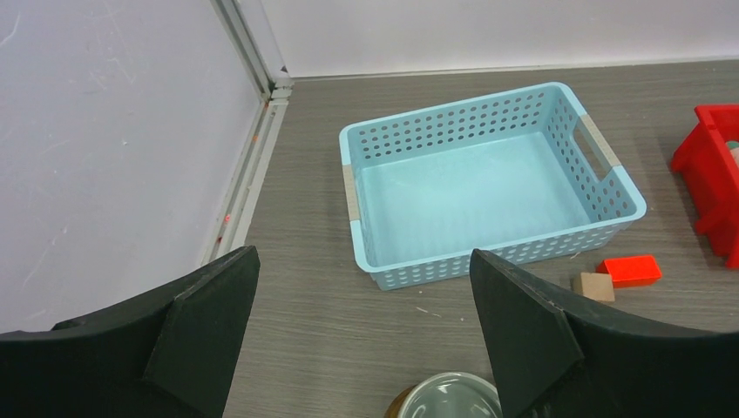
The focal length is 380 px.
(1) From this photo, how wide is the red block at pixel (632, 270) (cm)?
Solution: About 3.3 centimeters
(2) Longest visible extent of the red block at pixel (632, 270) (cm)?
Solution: About 5.1 centimeters
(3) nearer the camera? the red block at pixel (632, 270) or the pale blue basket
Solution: The red block
